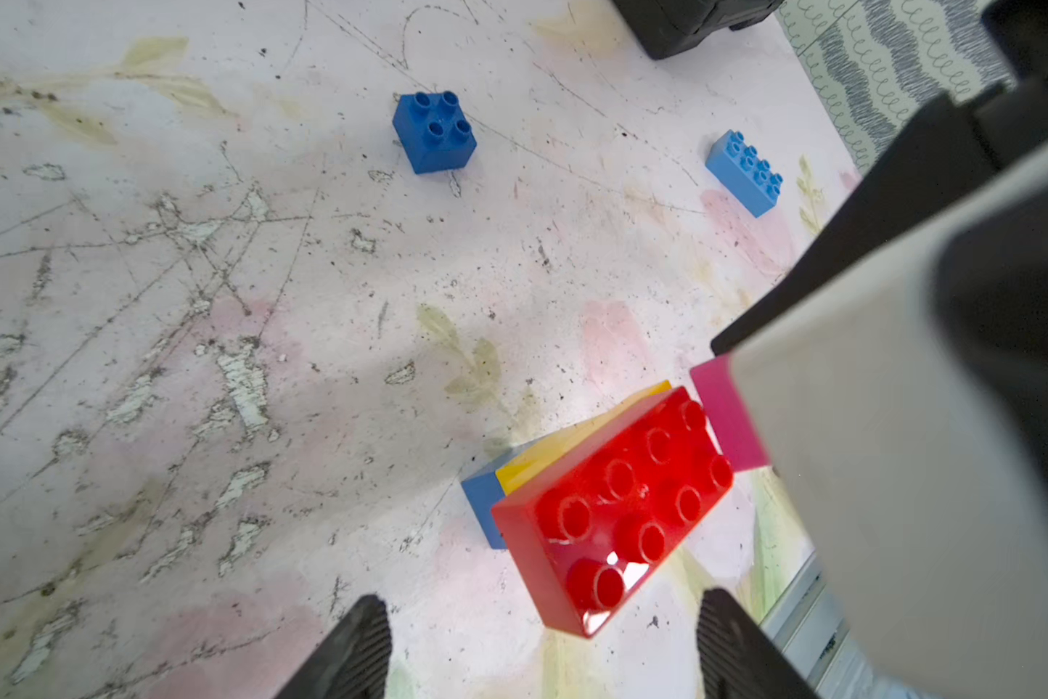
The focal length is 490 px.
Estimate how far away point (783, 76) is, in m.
0.54
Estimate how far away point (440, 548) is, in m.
0.21
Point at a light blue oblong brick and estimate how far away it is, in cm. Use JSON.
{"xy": [745, 172], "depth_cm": 39.4}
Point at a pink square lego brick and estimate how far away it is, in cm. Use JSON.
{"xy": [726, 410], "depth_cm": 14.1}
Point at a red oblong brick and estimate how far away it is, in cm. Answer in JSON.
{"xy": [610, 507], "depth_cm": 12.0}
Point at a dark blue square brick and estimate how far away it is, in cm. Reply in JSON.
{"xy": [435, 131], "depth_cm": 25.0}
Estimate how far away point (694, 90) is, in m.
0.43
